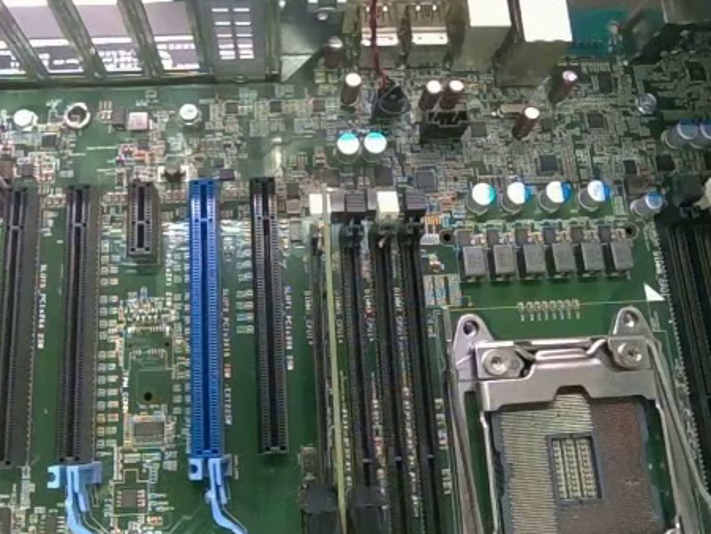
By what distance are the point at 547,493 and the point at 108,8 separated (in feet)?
0.663

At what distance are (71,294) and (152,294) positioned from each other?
1.03 inches

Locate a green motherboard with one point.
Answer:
(165,351)

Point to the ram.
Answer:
[332, 364]

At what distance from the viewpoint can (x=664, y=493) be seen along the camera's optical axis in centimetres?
20.2

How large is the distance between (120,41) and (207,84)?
0.035 metres

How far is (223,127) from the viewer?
0.724 feet

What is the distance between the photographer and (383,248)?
0.210 m

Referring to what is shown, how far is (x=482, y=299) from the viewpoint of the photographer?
214 mm

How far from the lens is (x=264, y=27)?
0.200m

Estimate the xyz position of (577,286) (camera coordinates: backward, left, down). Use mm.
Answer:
(-219, -76, 7)

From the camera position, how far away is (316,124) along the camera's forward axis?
225mm

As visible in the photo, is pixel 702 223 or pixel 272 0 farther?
pixel 702 223

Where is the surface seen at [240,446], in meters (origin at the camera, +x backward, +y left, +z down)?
(-0.192, 0.036, 0.056)

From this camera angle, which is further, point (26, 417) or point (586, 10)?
point (586, 10)

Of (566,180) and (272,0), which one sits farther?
(566,180)

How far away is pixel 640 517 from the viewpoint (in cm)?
19.8

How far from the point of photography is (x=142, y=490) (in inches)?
7.30

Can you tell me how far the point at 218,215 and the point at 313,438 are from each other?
0.080 meters

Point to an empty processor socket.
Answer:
(582, 470)
